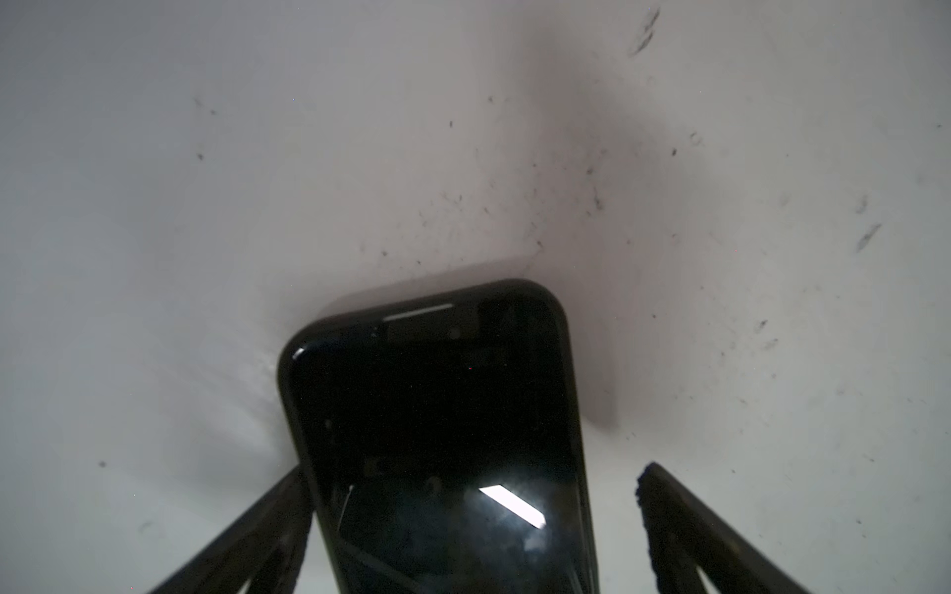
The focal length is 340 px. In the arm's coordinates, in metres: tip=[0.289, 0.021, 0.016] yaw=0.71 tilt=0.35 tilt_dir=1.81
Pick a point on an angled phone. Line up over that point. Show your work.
Angled phone: at (427, 390)
Going straight down, the gripper lands at: (470, 483)
Error right in the image ≈ -0.012 m
Error up in the image ≈ 0.027 m
Image right, in the arm's axes = (cos(yaw), sin(yaw)) = (cos(0.71), sin(0.71)) = (0.758, 0.652)
Image up, in the arm's axes = (-sin(yaw), cos(yaw)) = (-0.652, 0.758)
Move = error right × image right + error up × image up = -0.012 × (0.758, 0.652) + 0.027 × (-0.652, 0.758) = (-0.027, 0.013) m
Goal = tip + move = (0.289, 0.021) + (-0.027, 0.013) = (0.262, 0.034) m
Length of the move = √((-0.027)² + 0.013²) = 0.030 m
Already lined up (within 0.02 m)? 0.030 ≥ 0.02, so no
